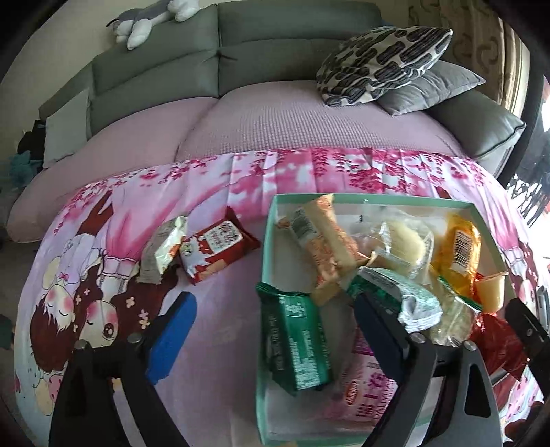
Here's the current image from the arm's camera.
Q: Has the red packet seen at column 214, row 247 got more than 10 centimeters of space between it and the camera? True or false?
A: true
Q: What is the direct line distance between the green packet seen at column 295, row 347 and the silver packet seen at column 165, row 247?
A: roughly 15.2 centimeters
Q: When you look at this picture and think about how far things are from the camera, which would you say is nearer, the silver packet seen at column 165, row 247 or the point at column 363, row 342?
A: the point at column 363, row 342
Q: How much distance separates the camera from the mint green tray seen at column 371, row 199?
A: roughly 21.8 centimeters
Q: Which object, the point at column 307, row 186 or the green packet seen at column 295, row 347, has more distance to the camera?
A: the point at column 307, row 186
